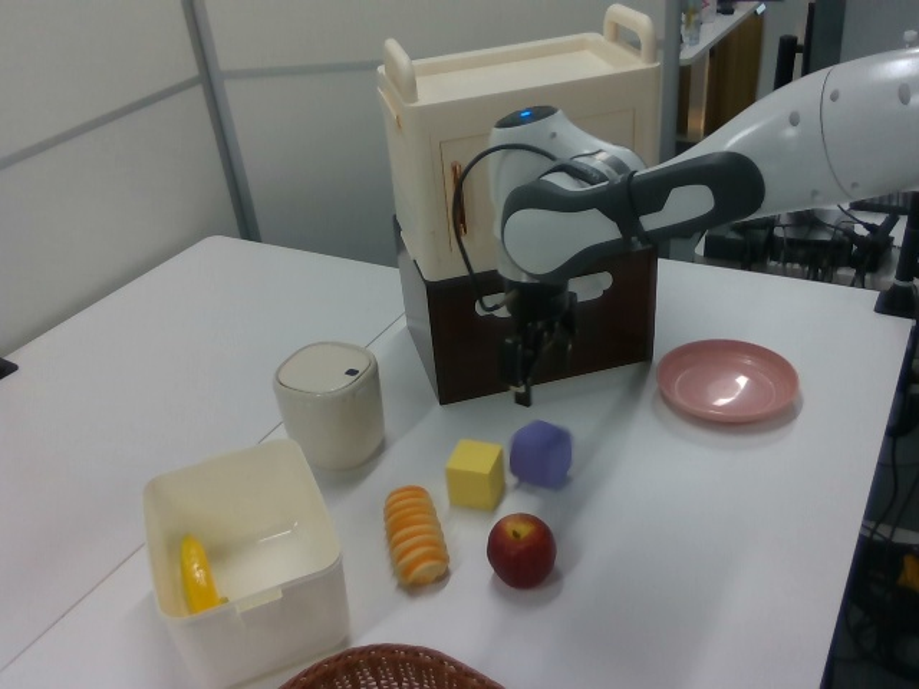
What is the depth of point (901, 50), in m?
0.66
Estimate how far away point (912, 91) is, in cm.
62.7
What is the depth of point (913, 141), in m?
0.63
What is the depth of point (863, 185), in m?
0.68
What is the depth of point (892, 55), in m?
0.65
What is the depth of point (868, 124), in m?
0.65
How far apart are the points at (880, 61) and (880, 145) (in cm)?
6.6
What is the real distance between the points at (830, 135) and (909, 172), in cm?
6.3
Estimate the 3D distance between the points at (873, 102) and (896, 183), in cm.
6.6
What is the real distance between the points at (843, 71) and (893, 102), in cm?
5.6
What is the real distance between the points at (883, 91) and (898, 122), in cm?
2.6
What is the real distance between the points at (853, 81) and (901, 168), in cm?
7.5
